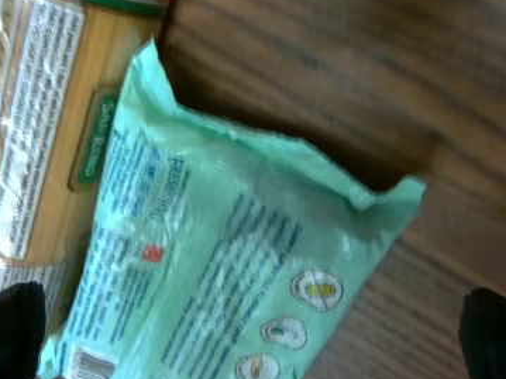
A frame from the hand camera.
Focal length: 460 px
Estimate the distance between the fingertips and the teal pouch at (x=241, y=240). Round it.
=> 2 centimeters in a straight line.
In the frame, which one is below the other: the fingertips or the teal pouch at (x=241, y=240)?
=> In the frame, the fingertips are below the teal pouch at (x=241, y=240).
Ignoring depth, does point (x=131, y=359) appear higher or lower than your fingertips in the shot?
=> Point (x=131, y=359) is lower in the shot.
